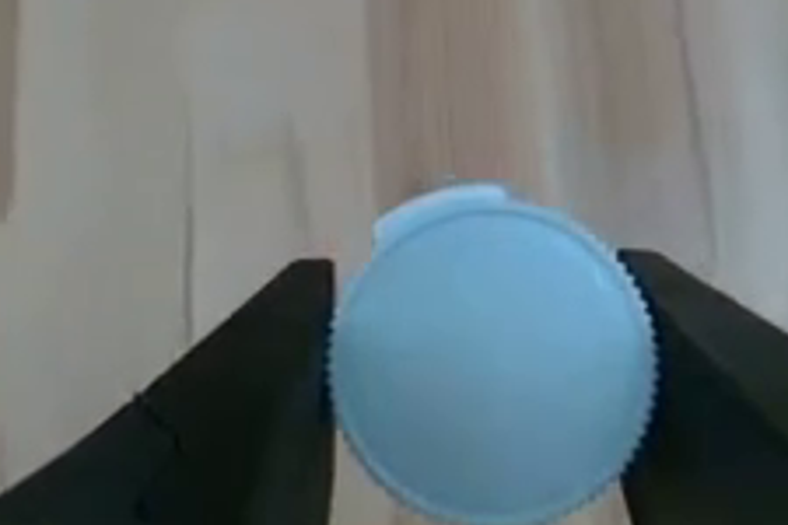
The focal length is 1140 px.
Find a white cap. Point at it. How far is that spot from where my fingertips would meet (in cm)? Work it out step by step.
Where the fingertips would meet: at (469, 306), depth ≈ 10.9 cm
White cap: at (495, 330), depth ≈ 9.0 cm
Ahead = object depth - fingertip depth = 9.0 - 10.9 = -1.9 cm
Right of the fingertips ≈ 0.0 cm
Down from the fingertips ≈ -0.1 cm
Distance = √(ahead² + right² + down²) = √((-1.9)² + 0.0² + (-0.1)²) = 1.9 cm
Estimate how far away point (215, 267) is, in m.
0.266
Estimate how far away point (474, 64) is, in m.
0.274
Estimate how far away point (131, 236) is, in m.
0.269
